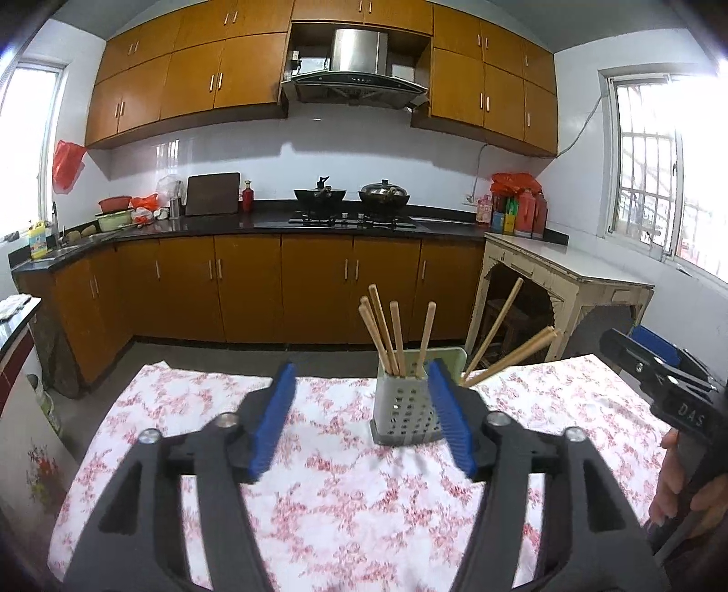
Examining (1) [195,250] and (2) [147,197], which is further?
(2) [147,197]

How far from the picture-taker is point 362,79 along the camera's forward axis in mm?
1236

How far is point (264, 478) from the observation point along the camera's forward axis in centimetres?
31.4

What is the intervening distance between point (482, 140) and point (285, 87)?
1.50m

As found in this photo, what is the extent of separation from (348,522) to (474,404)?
308 millimetres

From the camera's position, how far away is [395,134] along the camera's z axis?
1785 millimetres

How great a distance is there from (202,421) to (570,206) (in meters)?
2.35

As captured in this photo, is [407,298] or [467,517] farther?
[407,298]

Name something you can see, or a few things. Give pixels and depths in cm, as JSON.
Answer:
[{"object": "dark kitchen counter", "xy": [255, 223], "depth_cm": 145.8}, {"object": "cream side table", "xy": [569, 273], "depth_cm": 86.4}, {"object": "grey perforated utensil holder", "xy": [403, 410], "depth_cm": 36.7}, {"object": "floral tablecloth", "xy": [346, 510], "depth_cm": 28.5}]

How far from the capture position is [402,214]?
6.599 feet

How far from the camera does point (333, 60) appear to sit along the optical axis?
1268 millimetres

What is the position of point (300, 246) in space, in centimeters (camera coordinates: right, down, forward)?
(-33.2, -27.1, 145.0)

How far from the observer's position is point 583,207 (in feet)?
4.75

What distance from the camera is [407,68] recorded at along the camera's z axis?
1579 mm

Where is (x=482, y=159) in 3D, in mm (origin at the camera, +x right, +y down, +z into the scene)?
(964, -1114, 1922)

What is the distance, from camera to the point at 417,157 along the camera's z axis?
1871mm

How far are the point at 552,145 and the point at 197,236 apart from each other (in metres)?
2.54
